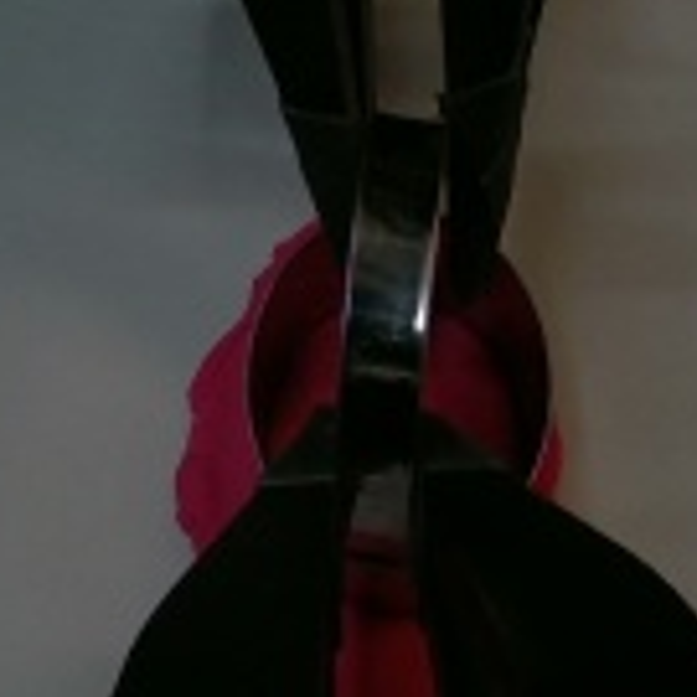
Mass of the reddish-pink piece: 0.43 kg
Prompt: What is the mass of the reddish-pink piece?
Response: The reddish-pink piece has a mass of 0.43 kg.

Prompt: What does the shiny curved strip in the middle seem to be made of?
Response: Shiny metal

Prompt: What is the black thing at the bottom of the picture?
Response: It looks like part of the gripper's dark fingers.

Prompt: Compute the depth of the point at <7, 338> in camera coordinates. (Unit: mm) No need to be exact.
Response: Close to 156 mm.

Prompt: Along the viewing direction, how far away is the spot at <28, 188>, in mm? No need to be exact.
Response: 164 mm.

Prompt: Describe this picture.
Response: In a dim view from above, dark gripper fingers are around a shiny curved strip, over a round ring on a flattened reddish-pink piece that looks like dough, on a pale surface.

